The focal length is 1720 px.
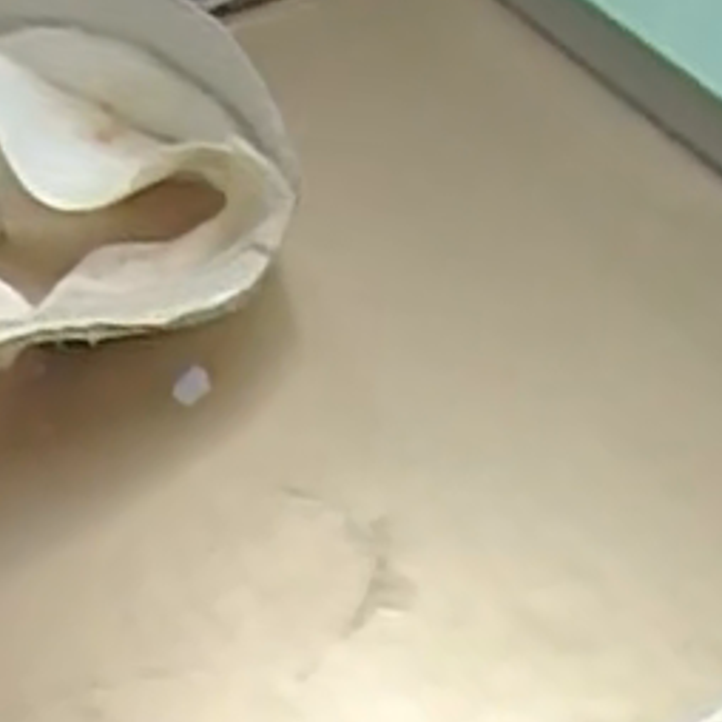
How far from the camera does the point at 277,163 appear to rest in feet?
2.102

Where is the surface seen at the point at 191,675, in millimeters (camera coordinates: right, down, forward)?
(-51, 96, 532)

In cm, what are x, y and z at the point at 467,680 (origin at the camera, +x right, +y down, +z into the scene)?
(3.3, 9.7, 52.8)

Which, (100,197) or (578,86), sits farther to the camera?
(578,86)

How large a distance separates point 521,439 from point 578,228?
5.54 inches

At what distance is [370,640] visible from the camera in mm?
542

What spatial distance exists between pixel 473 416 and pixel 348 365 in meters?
0.056

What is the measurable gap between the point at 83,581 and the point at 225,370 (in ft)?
0.365

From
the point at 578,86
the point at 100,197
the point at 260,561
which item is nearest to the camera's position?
the point at 260,561

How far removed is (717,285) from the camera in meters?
0.684

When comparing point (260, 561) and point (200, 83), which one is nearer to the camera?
point (260, 561)

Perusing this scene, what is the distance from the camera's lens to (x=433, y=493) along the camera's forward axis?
0.594 m

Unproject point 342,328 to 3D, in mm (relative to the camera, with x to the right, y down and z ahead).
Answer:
(-7, -13, 677)

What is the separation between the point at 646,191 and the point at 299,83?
17.8 cm

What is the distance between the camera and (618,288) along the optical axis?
2.278 feet

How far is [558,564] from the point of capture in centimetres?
56.3

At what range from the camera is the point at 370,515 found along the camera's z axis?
0.580 meters

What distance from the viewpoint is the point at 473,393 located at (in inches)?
25.40

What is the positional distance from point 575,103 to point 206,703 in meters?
0.369

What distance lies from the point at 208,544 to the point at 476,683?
0.347 feet

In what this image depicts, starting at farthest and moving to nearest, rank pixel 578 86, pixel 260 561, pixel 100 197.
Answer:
pixel 578 86 → pixel 100 197 → pixel 260 561

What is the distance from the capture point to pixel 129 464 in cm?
60.9
